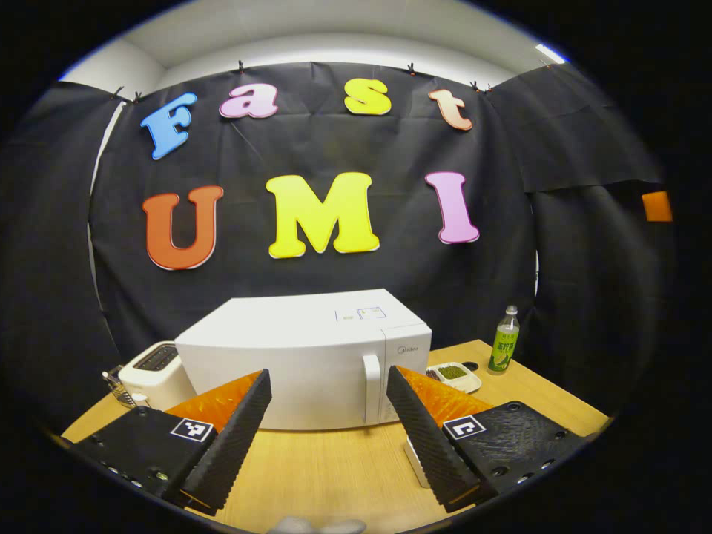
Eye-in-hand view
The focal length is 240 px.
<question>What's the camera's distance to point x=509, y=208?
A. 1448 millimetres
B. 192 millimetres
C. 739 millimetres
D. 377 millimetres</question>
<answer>C.</answer>
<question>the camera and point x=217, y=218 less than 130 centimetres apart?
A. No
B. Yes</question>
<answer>B.</answer>
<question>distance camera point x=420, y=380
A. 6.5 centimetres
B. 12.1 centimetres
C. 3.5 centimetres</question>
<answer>B.</answer>
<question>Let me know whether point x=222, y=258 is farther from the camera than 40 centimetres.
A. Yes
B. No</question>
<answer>A.</answer>
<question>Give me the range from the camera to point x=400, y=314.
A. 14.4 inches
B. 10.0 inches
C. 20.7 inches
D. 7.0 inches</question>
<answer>A.</answer>
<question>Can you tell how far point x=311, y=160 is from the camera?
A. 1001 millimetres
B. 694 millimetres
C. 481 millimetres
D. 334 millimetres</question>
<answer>B.</answer>
